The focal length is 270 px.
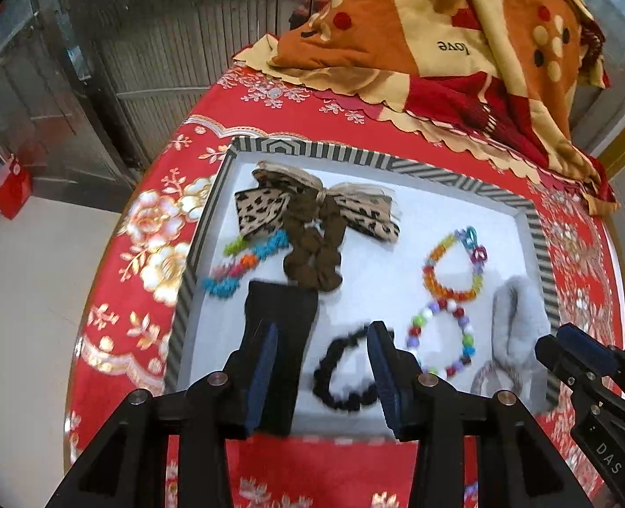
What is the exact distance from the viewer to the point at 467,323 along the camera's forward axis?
202 millimetres

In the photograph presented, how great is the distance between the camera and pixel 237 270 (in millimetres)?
205

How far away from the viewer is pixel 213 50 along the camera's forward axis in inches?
21.02

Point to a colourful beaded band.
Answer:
(244, 262)

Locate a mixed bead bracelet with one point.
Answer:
(439, 338)

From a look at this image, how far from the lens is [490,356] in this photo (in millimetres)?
195

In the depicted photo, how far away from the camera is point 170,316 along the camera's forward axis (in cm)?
19.4

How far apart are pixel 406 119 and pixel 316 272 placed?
253mm

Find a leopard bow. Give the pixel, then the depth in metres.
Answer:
[264,207], 0.223 metres

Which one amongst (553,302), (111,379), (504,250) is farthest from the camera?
(504,250)

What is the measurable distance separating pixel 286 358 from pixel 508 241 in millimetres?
263

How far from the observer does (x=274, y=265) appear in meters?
0.22

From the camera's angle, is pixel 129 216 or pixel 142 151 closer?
pixel 129 216

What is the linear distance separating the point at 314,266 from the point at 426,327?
106mm

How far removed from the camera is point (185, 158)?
25.0 centimetres

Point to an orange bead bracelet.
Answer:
(453, 267)

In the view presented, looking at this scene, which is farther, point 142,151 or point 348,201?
point 142,151

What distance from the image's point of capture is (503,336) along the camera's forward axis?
18.9 centimetres

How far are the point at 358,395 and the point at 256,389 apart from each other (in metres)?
0.12

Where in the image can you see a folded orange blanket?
(435, 41)

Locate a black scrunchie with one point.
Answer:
[346,378]

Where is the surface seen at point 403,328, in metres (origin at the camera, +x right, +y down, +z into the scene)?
(0.071, 0.059, 0.202)

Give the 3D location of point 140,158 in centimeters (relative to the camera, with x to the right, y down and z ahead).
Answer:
(-77.7, -43.6, 99.8)
